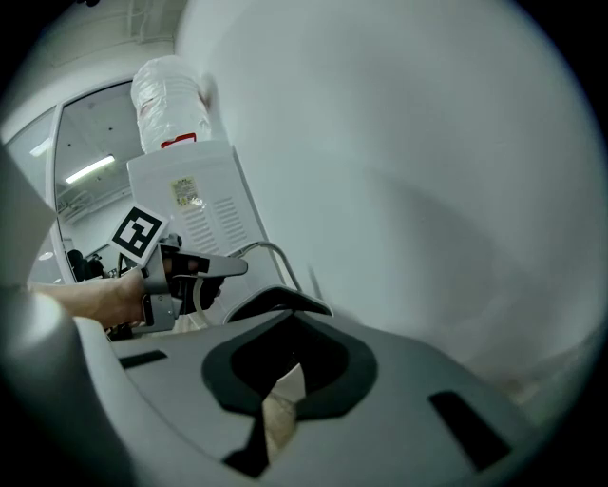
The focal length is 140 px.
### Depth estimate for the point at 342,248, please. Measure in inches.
Approximately 8.6 inches

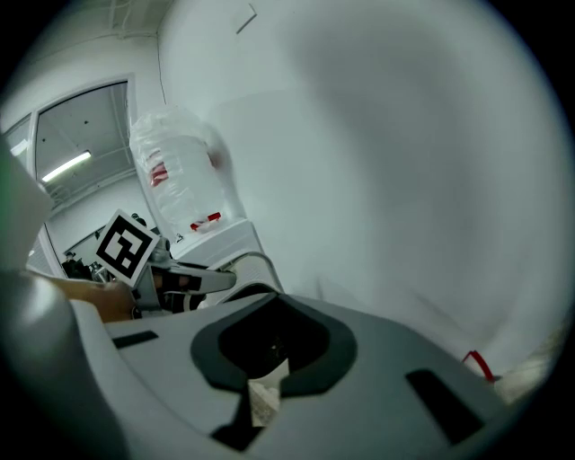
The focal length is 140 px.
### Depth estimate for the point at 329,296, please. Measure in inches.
Approximately 15.5 inches

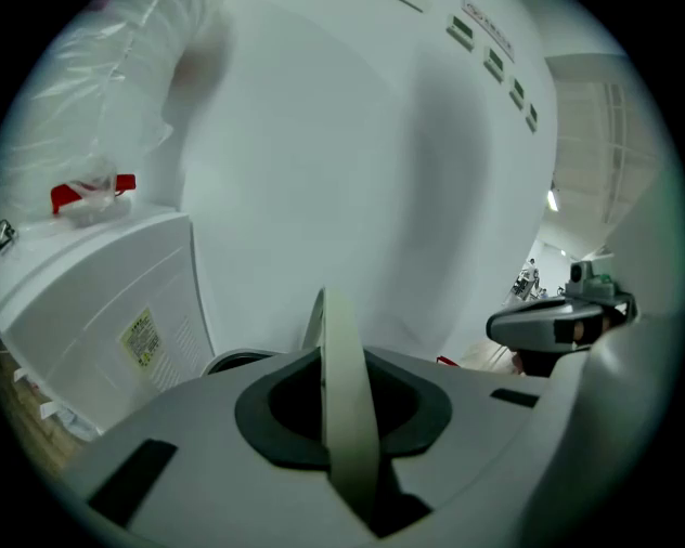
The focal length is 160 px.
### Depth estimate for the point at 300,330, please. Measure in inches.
Approximately 14.2 inches

